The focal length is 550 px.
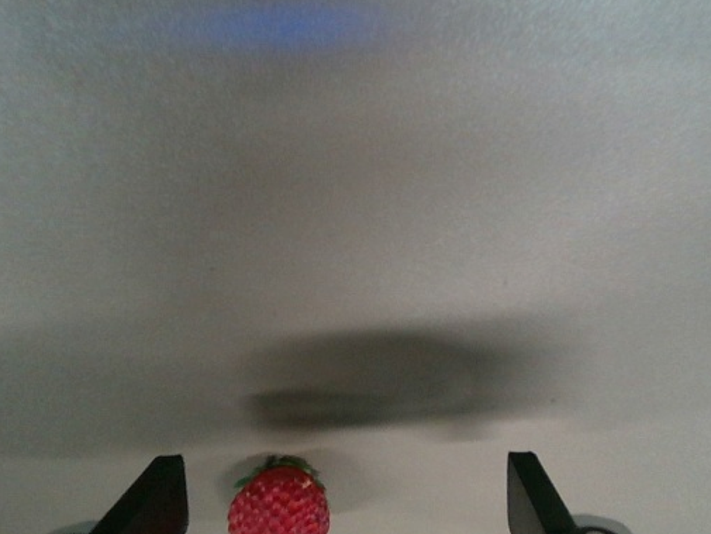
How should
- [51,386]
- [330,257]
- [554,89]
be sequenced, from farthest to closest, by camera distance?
[51,386] > [330,257] > [554,89]

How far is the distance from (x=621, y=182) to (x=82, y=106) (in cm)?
12.7

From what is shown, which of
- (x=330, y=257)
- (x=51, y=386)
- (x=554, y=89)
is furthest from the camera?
(x=51, y=386)

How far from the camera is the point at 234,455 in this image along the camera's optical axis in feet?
0.58

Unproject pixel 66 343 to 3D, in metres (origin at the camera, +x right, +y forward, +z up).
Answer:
(-0.080, 0.155, -0.021)

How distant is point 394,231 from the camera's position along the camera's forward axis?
0.14m

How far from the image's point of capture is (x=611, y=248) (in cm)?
13.9

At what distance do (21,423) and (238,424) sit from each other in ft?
0.21

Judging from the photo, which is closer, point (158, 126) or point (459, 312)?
point (158, 126)

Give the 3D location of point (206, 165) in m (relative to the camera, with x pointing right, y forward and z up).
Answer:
(-0.035, 0.129, 0.024)

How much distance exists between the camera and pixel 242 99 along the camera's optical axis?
0.399ft

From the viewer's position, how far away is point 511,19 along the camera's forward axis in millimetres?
113

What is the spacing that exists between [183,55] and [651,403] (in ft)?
0.53

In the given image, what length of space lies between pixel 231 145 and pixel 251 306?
1.74 inches

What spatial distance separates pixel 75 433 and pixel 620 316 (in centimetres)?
16.7

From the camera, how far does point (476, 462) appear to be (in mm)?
177

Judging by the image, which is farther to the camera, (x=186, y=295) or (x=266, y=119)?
(x=186, y=295)

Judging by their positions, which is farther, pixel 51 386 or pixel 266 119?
pixel 51 386

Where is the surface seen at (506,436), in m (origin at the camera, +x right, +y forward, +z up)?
(0.048, 0.172, -0.054)

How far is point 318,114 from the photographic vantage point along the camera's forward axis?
4.86 inches

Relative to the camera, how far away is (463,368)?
159 millimetres

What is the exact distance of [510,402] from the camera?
0.17 meters

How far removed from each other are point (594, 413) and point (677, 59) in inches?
4.13
